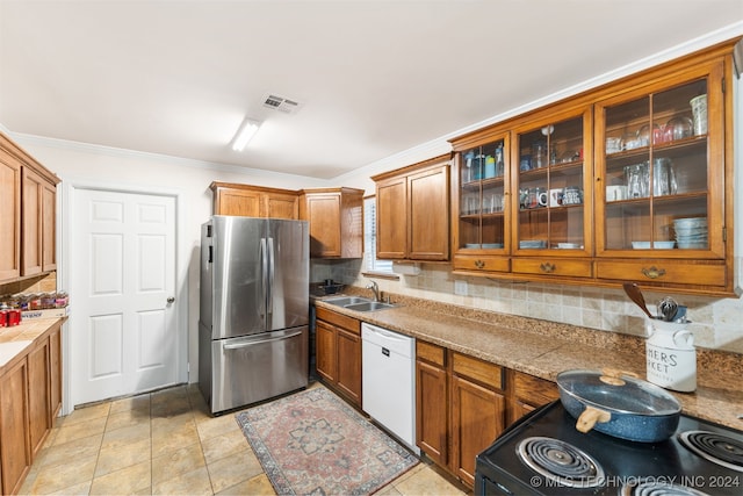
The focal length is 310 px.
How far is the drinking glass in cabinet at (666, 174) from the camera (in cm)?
148.9
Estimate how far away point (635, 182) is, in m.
1.569
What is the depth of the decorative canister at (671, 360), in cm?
132.8
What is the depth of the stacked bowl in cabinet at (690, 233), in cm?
139.5
